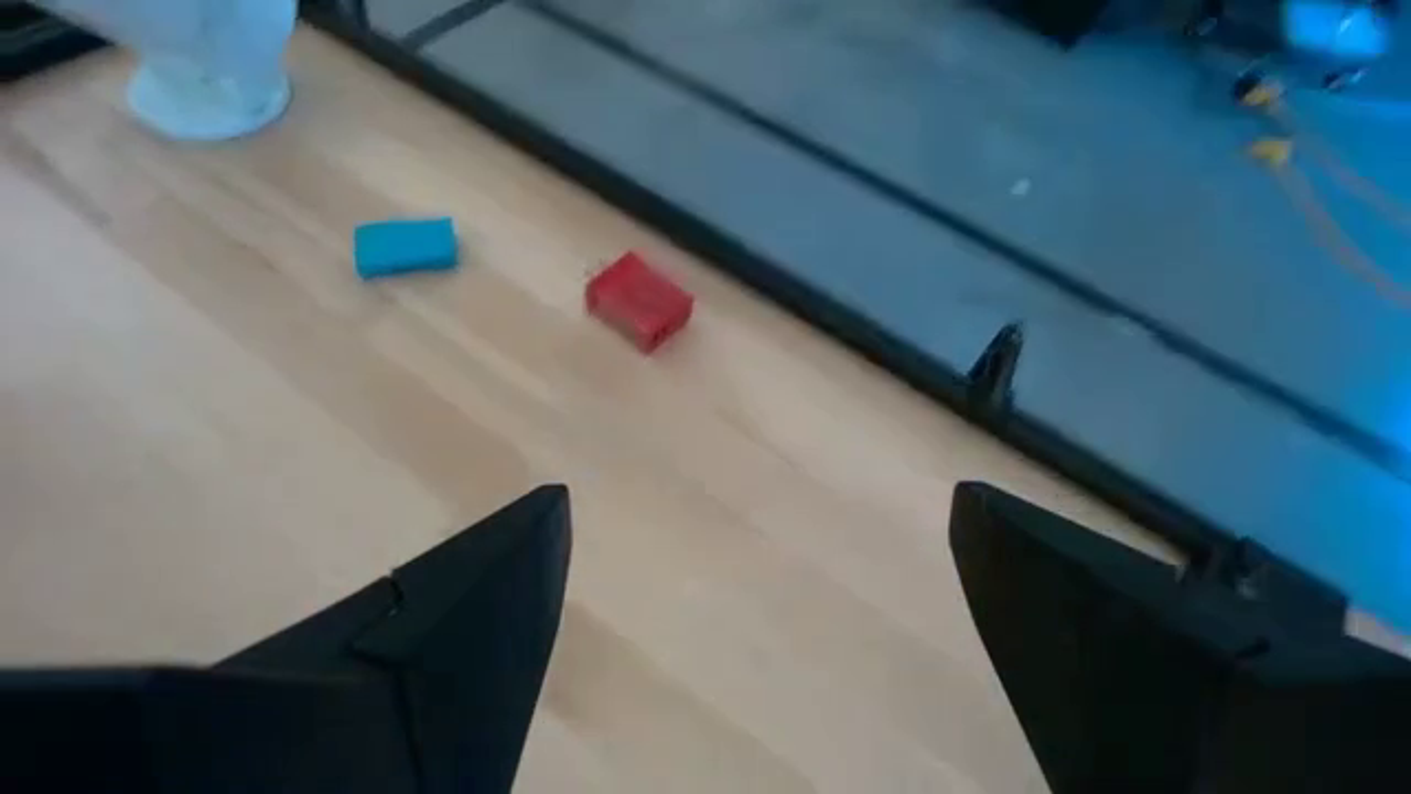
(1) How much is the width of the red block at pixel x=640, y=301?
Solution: Approximately 61 mm.
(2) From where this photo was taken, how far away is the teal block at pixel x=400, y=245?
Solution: Approximately 467 mm.
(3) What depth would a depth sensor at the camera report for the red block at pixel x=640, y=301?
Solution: Approximately 454 mm.
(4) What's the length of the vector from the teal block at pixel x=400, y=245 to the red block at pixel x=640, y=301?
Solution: Approximately 164 mm.
